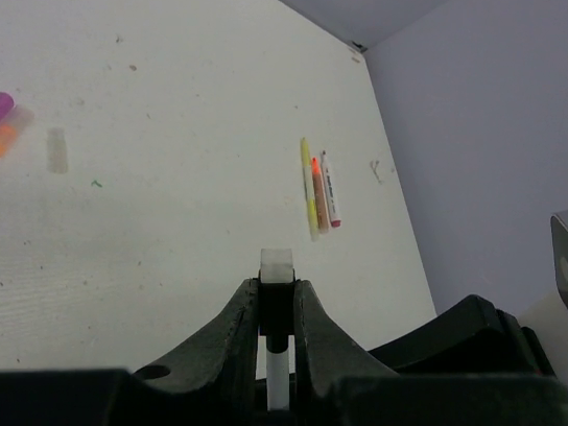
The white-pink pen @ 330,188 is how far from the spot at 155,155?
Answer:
26.4 centimeters
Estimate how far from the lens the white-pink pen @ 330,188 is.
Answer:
56.2 centimeters
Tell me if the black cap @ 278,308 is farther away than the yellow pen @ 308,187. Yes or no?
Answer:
no
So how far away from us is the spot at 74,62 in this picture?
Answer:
33.7 centimeters
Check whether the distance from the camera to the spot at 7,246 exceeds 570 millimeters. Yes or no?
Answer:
no
